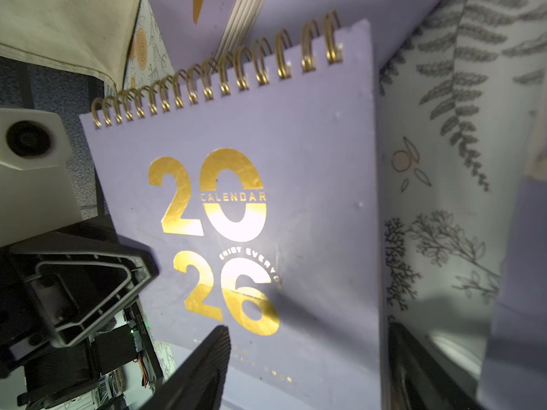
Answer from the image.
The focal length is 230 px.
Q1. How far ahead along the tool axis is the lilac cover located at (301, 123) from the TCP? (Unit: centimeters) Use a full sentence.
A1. Moving straight along its axis, the tool tip reaches the level of the lilac cover located at (301, 123) after 1.4 centimetres.

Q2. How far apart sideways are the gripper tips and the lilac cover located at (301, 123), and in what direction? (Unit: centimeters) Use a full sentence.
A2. The side-to-side move that centers the gripper on the lilac cover located at (301, 123) is 0.2 centimetres left.

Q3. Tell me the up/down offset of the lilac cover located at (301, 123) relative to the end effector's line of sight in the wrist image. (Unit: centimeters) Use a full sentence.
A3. In the wrist view, the vertical jog that puts the tool tip in line with the lilac cover located at (301, 123) is 7.7 centimetres up.

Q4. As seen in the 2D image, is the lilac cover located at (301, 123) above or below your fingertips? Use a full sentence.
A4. In the 2D image, the lilac cover located at (301, 123) is above the fingertips.

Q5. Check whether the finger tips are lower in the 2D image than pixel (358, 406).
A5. No.

